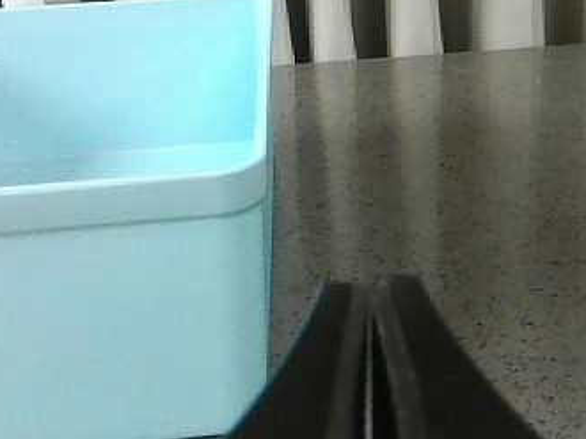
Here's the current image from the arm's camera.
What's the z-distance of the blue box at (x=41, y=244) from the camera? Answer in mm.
280 mm

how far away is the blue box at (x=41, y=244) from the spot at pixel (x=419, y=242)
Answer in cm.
21.3 cm

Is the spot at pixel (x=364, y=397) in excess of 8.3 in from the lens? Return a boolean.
False

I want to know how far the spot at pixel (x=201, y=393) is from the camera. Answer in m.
0.308 m

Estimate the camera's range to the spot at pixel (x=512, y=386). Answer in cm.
32.9 cm

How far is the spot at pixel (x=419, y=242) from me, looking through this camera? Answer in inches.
17.3 in

